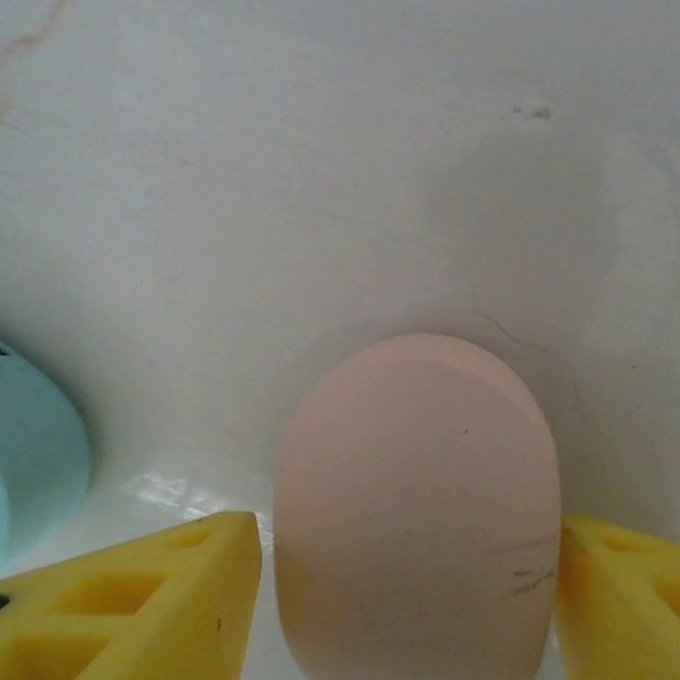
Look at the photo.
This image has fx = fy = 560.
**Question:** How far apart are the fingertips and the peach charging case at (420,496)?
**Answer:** 2.5 centimetres

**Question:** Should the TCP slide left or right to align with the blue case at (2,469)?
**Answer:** Left

